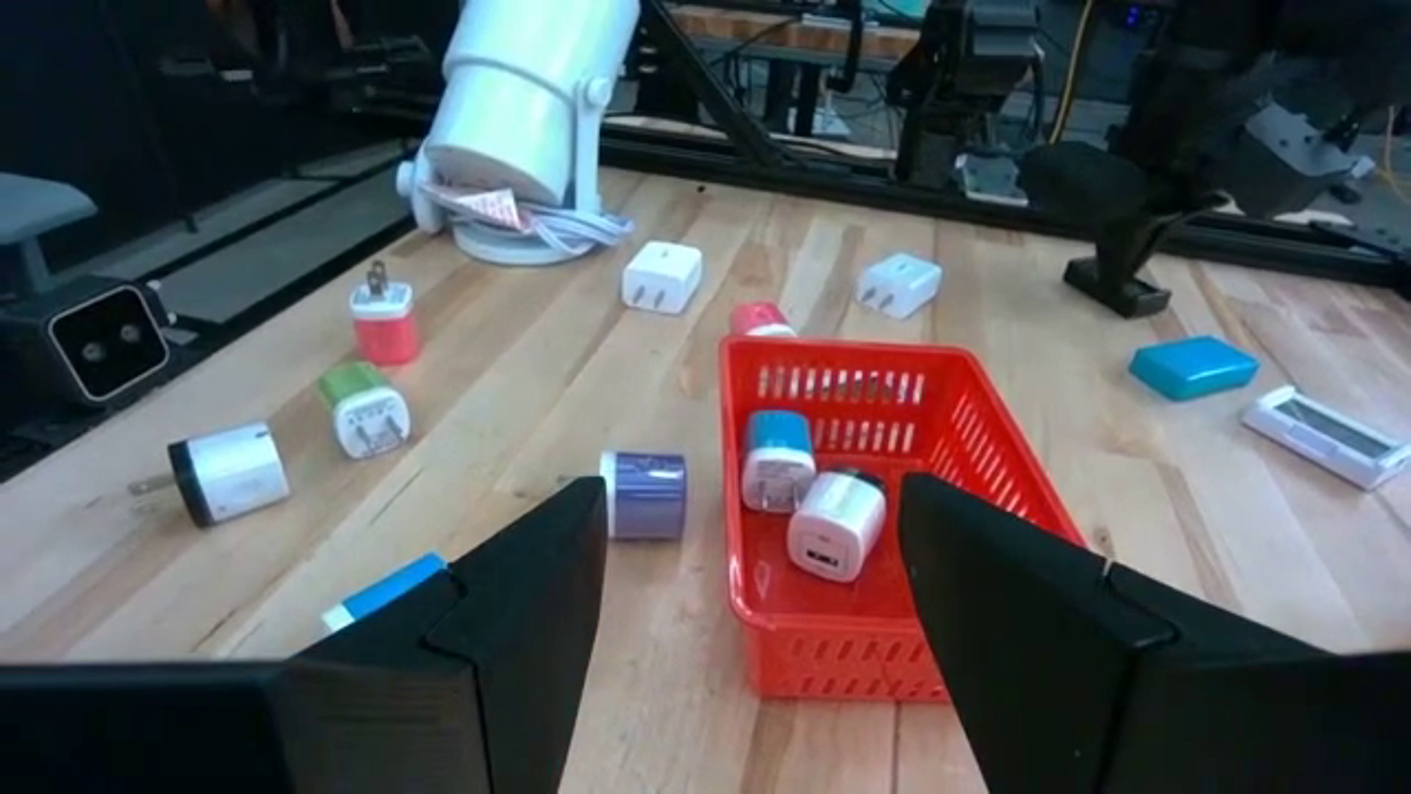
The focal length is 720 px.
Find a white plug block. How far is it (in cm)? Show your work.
Position in the image: (664, 267)
Opposite edges: (625, 270), (697, 283)
Apparent size = √((697 - 625)² + (283 - 270)²) = 73 px
Actual size ≈ 4.4 cm
Depth = focal length · actual size / apparent size = 720 · 4.4 / 73 = 43.4 cm
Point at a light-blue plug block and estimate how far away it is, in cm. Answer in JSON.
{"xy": [1193, 367], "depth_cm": 40.4}
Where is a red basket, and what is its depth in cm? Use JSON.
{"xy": [898, 404], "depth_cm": 32.8}
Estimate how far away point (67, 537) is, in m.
0.27
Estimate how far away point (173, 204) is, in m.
2.35
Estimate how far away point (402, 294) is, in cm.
37.6
